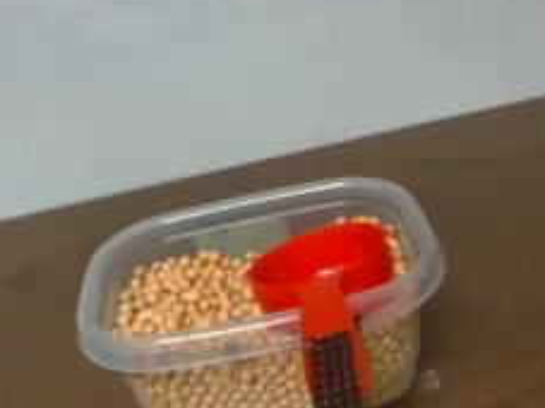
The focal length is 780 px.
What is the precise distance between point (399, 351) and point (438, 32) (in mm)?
352

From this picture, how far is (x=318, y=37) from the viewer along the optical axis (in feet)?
1.965

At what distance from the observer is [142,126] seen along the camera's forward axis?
1.992ft

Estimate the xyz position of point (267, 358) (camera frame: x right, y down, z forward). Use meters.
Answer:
(-0.002, 0.063, 0.315)

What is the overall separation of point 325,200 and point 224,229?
0.053 meters

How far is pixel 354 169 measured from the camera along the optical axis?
1.922ft

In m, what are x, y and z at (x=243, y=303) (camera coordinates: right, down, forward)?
(-0.013, 0.046, 0.357)

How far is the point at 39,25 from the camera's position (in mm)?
566

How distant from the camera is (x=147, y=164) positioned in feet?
2.033

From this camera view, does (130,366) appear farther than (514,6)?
No

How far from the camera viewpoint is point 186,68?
23.37 inches

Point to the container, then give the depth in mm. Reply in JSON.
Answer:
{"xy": [260, 373], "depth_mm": 320}

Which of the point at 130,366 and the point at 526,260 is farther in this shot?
the point at 526,260

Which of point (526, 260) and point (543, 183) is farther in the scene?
point (543, 183)

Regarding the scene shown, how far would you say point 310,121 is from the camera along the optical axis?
0.625m

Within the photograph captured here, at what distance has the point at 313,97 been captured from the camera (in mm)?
617

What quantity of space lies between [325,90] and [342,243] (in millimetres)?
275

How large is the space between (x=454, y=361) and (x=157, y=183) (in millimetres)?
328
